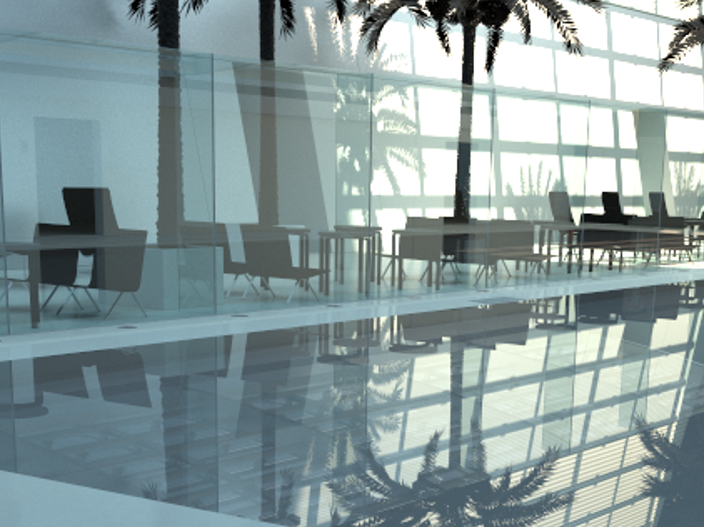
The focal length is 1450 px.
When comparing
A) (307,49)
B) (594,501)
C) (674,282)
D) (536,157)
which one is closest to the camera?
(594,501)

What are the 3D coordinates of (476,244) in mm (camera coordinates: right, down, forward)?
(1697, -251, 20319)

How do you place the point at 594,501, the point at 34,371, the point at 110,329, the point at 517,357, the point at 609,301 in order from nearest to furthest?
the point at 594,501, the point at 34,371, the point at 517,357, the point at 110,329, the point at 609,301

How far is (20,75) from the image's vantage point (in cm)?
1380

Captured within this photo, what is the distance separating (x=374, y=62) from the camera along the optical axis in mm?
29804

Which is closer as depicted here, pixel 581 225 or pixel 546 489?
pixel 546 489

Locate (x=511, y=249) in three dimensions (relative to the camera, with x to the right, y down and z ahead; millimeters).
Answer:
(2263, -196, 21112)

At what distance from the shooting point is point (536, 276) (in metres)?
21.8

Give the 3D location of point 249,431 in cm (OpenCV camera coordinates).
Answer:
(-66, 106, 939)

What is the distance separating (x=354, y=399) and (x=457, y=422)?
115 centimetres

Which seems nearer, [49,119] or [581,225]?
[49,119]

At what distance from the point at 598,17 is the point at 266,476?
31728mm

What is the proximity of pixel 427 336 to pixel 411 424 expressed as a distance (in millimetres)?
5271

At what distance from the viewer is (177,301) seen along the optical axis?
15531mm

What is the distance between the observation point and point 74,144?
14.3m

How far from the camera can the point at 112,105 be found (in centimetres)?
1472

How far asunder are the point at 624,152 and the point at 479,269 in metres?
4.66

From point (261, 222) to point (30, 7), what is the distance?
789cm

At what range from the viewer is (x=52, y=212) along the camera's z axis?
556 inches

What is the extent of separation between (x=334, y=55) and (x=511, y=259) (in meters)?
8.87

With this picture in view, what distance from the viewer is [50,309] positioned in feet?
46.3

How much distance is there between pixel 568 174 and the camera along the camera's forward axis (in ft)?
73.3

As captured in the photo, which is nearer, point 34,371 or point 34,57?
point 34,371
